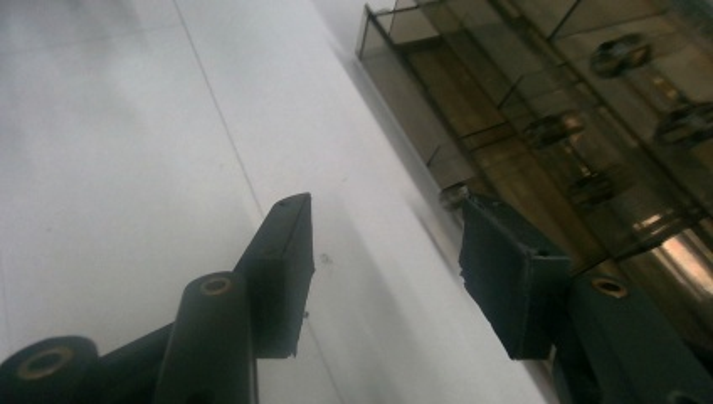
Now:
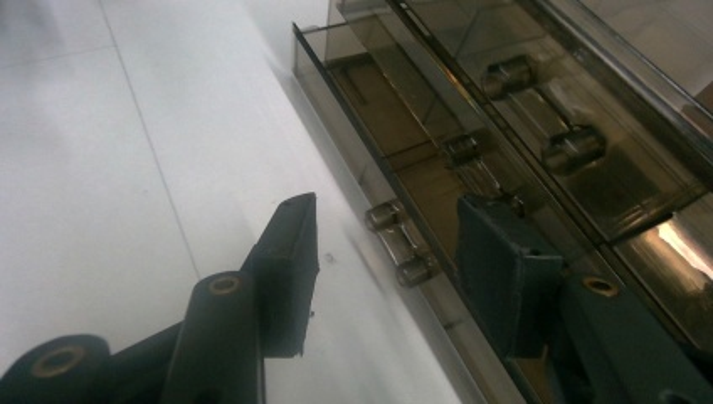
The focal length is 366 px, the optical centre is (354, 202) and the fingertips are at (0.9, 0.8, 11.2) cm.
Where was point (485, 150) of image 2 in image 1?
[574, 129]
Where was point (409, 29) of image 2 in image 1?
[497, 10]
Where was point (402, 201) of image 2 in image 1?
[483, 178]
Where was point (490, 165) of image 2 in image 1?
[579, 144]
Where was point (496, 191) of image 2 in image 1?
[583, 170]
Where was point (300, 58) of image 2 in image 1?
[368, 40]
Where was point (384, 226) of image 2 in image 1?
[457, 205]
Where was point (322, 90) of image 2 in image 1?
[389, 72]
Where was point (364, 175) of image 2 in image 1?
[435, 156]
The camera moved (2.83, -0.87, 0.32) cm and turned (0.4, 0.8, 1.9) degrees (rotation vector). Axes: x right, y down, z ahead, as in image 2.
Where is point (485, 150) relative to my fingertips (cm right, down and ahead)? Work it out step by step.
Match in image 1: (574, 129)
Lens distortion: small
With the camera's turn undone = (574, 129) rotated by (-0.4, -0.8, -1.9) degrees = (564, 125)
Shift in x = 564 - 485 = 79 px
Pixels from centre = 564 - 354 = 210 px
Depth = (focal length × move right - pixels from centre × move ahead) / shift = (366 × 2.83 - 210 × 0.32) / 79 = (1035.78 - 67.2) / 79 = 968.58 / 79 = 12.3 cm
Right of the camera = (x - centre x) × depth / focal length = (485 - 354) × 12.3 / 366 = 4.4 cm
Down from the camera = (y - centre y) × depth / focal length = (150 - 202) × 12.3 / 366 = -1.7 cm
Offset = (right, down, depth) - fingertips = (4.4, -1.7, 12.3) - (0.9, 0.8, 11.2) = (3.5, -2.5, 1.1) cm
Is that point where the fingertips would close? no
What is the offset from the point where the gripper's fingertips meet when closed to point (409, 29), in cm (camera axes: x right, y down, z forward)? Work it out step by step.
Match in image 1: (497, 10)
Lens distortion: small
With the camera's turn undone = (497, 10) rotated by (-0.4, -0.8, -1.9) degrees = (484, 10)
Shift in x = 484 - 409 = 75 px
Pixels from centre = 484 - 354 = 130 px
Depth = (focal length × move right - pixels from centre × move ahead) / shift = (366 × 2.83 - 130 × 0.32) / 75 = (1035.78 - 41.6) / 75 = 994.18 / 75 = 13.3 cm
Right of the camera = (x - centre x) × depth / focal length = (409 - 354) × 13.3 / 366 = 2.0 cm
Down from the camera = (y - centre y) × depth / focal length = (29 - 202) × 13.3 / 366 = -6.3 cm
Offset = (right, down, depth) - fingertips = (2.0, -6.3, 13.3) - (0.9, 0.8, 11.2) = (1.1, -7.1, 2.1) cm
Is that point where the fingertips would close? no
